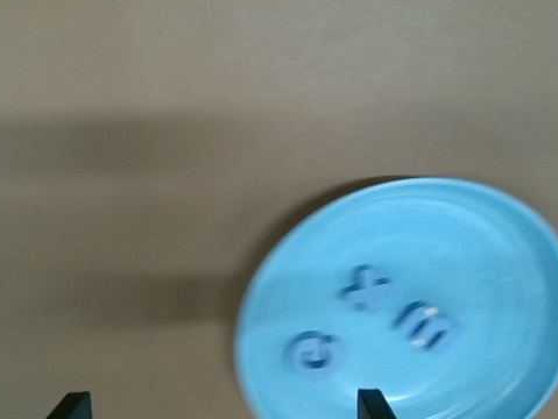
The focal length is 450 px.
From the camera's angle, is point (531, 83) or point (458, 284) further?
point (458, 284)

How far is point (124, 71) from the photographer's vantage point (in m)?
0.233

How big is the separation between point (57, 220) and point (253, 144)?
11.9cm

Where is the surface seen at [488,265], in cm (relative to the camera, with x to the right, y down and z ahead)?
(12.6, 3.4, 27.5)

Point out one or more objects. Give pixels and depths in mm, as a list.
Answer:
- blue plate (508, 256): 271 mm

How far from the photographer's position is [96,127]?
0.783 ft

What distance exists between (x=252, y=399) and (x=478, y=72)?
0.223 m

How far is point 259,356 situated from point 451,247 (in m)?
0.131

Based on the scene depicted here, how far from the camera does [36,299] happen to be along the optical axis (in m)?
0.259

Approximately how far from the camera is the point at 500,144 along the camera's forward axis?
0.861 ft

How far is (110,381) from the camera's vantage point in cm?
27.7

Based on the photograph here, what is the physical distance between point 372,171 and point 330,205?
0.041 m

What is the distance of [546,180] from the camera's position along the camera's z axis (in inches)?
10.64

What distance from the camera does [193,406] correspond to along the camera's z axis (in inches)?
11.31

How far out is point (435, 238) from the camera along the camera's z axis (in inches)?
10.53

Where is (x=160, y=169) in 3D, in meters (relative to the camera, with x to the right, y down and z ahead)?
(-0.066, -0.022, 0.248)

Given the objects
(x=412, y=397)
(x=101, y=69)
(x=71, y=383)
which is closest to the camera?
(x=101, y=69)

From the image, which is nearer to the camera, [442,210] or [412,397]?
[442,210]
